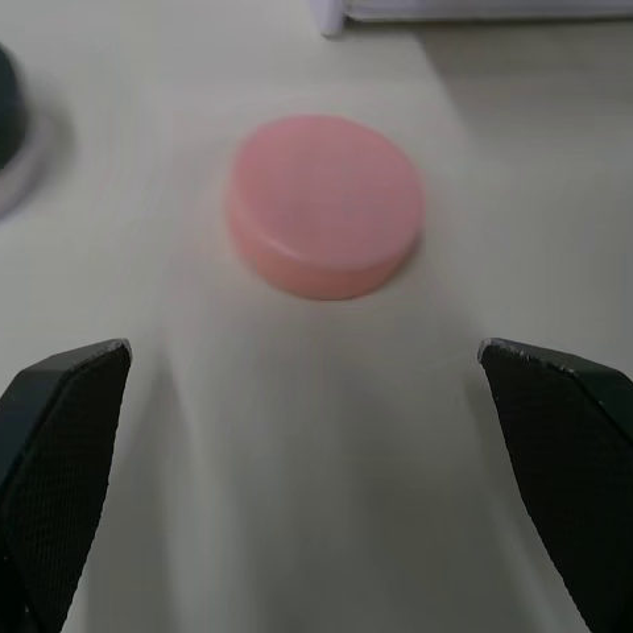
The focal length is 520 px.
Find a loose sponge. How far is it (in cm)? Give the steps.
Location: (327, 206)
Opposite edges: (226, 207), (425, 207)
Span in the image = 425 − 226 = 199 px
Physical span ≈ 5.2 cm
Distance from the camera = focal length × physical span ÷ span in the image = 520 × 5.2 ÷ 199 = 13.6 cm
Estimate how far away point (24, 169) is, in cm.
13.8
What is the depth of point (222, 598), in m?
0.101
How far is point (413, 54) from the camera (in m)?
0.196
